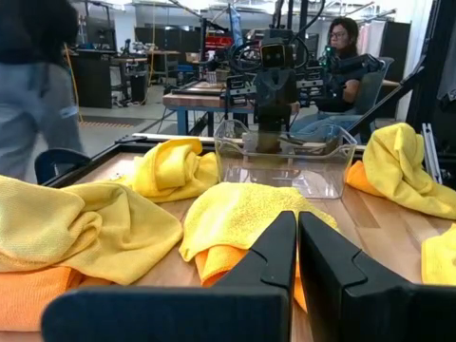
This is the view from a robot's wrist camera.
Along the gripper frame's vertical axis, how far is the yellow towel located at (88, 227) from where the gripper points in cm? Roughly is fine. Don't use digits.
down eleven centimetres

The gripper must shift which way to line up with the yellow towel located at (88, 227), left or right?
left

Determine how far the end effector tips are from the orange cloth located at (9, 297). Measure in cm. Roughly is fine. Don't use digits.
twenty-nine centimetres

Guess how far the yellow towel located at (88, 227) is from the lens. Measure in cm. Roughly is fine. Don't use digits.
thirty-three centimetres

